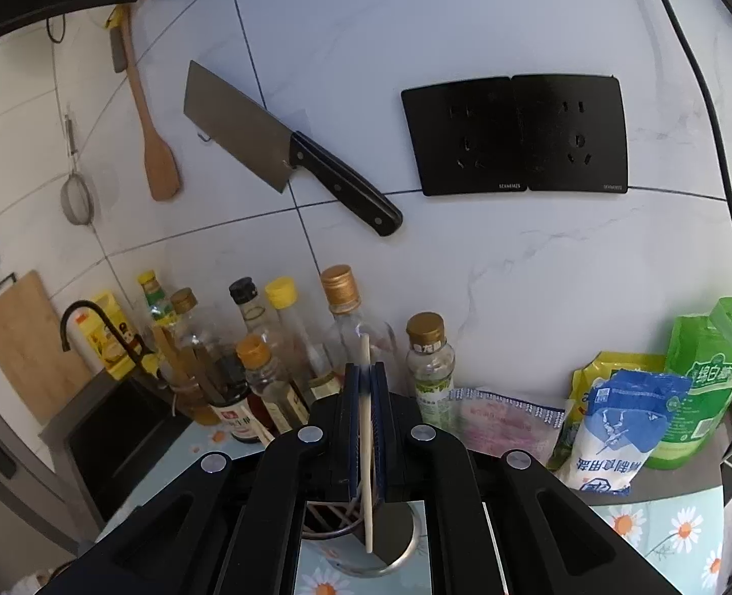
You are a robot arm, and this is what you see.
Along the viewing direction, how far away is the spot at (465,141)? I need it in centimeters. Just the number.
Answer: 20.4
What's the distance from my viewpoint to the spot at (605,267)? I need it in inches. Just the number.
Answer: 8.3
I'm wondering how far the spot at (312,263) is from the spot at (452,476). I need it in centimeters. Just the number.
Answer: 30.9
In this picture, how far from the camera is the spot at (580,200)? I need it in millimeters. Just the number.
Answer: 193
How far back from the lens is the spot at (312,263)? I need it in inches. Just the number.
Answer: 13.7
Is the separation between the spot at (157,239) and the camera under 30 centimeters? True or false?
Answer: false
